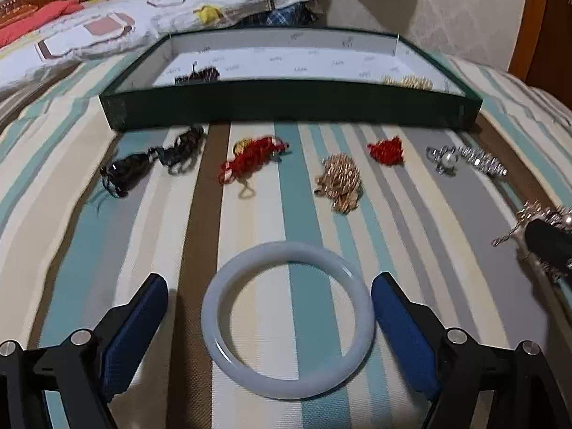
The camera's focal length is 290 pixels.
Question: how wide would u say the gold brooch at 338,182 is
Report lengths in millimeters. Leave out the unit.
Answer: 26

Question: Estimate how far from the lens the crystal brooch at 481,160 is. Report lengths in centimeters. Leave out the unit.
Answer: 18.0

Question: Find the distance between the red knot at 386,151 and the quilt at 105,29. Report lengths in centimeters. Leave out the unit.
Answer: 73.1

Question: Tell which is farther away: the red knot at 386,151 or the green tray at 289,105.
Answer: green tray

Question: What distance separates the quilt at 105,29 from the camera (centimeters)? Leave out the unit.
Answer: 54.7

